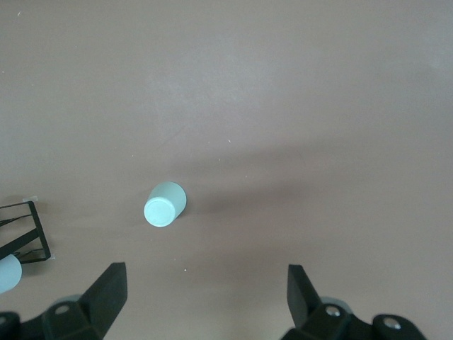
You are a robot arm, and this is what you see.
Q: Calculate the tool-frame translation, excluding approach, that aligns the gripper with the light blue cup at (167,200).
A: 9.4 centimeters to the left, 2.9 centimeters down
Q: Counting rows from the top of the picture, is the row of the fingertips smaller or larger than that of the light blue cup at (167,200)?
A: larger
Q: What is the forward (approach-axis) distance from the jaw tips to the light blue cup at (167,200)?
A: ~32.1 centimeters
